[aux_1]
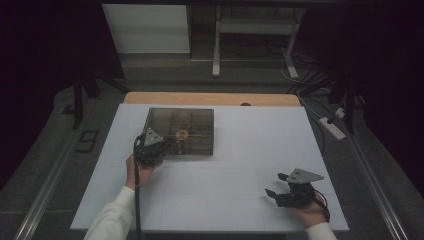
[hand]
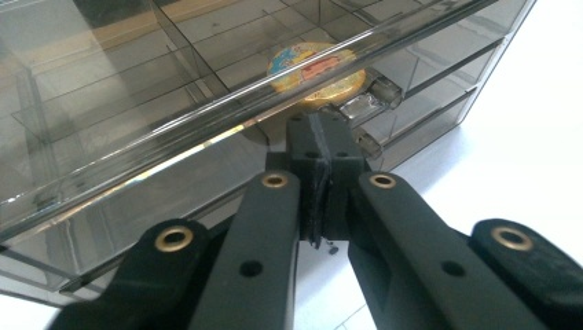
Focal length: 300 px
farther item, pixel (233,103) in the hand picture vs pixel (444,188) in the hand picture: Pixel (444,188) in the hand picture
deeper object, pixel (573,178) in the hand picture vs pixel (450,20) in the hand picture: Pixel (573,178) in the hand picture
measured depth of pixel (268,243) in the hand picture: 6 cm
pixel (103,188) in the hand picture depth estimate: 8 cm
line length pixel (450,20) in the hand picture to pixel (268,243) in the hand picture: 11 cm
